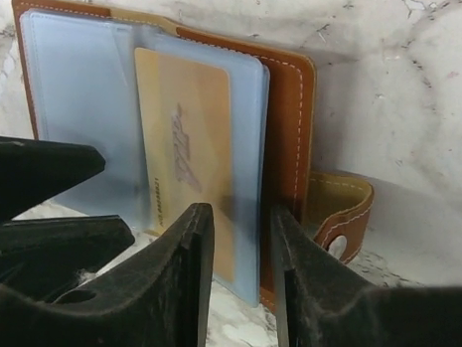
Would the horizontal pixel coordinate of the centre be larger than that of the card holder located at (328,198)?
No
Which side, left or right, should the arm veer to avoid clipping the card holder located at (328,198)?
Left
